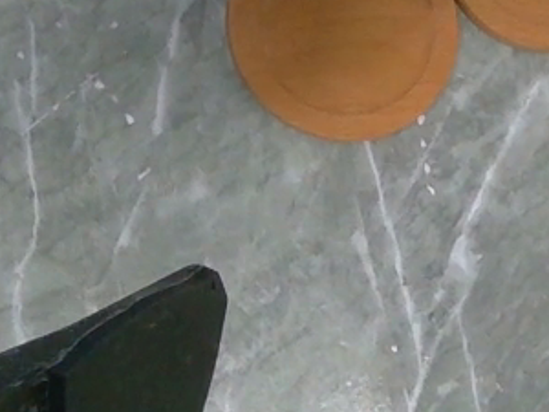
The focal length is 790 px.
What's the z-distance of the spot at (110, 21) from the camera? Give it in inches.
approximately 12.2 in
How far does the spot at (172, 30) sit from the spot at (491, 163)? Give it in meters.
approximately 0.137 m
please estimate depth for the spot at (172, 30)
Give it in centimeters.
approximately 31.1 cm
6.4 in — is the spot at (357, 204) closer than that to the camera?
nope
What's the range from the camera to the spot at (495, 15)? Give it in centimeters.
approximately 31.3 cm
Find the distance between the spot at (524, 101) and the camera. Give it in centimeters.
approximately 32.3 cm
